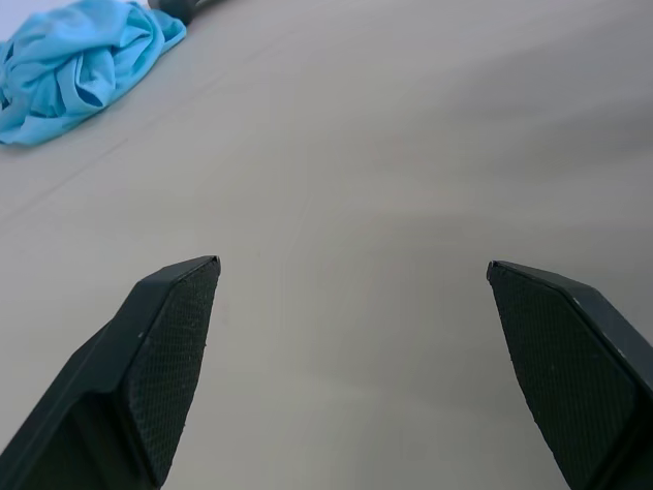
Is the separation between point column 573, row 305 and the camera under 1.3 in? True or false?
false
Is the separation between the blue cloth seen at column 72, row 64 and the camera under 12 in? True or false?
false
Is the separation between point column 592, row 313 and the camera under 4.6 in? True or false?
true
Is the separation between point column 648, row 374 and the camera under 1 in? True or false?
false
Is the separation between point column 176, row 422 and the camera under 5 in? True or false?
true
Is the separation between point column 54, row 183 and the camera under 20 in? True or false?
true
